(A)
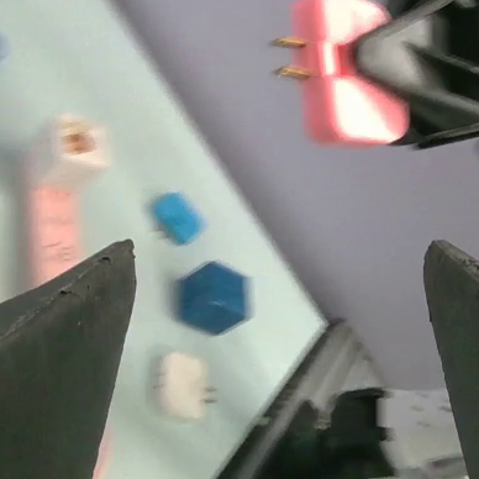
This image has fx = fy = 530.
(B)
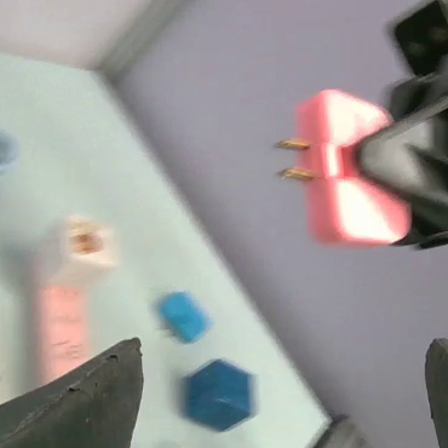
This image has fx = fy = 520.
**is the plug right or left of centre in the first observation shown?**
Right

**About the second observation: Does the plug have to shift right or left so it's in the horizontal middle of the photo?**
Left

